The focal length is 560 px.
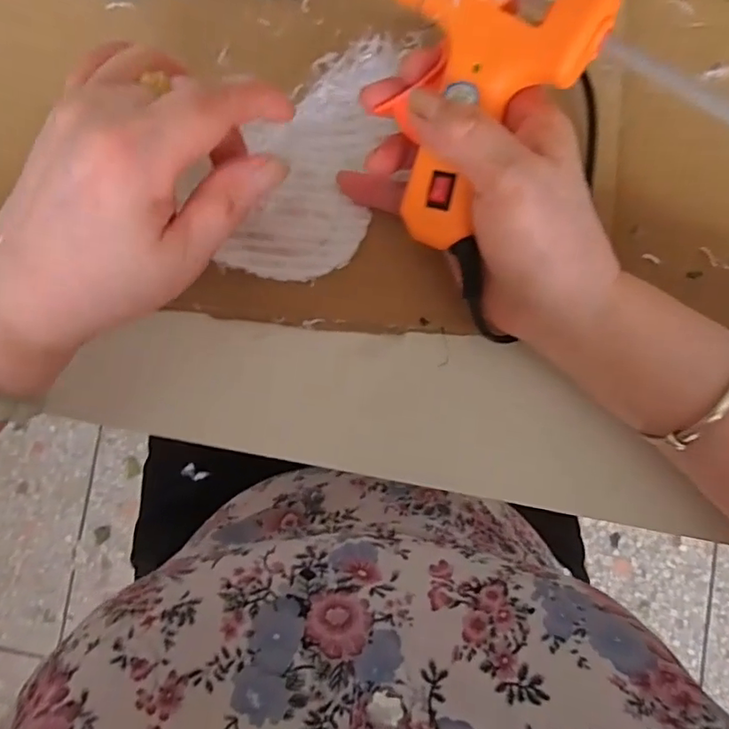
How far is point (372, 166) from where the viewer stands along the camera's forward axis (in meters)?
0.25

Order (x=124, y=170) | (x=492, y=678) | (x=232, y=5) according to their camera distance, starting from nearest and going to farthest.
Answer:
(x=124, y=170)
(x=492, y=678)
(x=232, y=5)

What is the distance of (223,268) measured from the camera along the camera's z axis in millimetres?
274

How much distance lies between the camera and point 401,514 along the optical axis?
33.0cm

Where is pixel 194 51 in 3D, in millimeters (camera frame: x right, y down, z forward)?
(-85, -157, 284)

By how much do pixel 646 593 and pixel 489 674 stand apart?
997 millimetres

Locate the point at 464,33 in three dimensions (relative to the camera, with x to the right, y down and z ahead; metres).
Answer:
(0.039, -0.130, 0.221)

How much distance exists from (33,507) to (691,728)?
1.18 meters

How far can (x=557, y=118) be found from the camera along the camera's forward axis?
0.742ft

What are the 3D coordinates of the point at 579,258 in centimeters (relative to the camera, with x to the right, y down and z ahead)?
(8.2, -4.0, 21.4)

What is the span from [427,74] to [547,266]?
0.325 ft

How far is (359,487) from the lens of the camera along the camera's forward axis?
0.35m

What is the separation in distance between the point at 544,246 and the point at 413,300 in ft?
0.27

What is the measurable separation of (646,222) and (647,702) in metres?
0.21

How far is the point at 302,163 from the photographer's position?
0.29 meters

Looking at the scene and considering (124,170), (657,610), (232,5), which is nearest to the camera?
(124,170)

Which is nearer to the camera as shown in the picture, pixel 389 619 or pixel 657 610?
pixel 389 619

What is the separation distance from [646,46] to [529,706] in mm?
308

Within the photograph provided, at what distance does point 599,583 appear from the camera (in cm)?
104.4

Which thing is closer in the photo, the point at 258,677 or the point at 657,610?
the point at 258,677

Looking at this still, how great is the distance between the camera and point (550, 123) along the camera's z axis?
22.4 cm

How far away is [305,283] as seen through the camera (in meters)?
0.28

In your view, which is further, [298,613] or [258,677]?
[298,613]
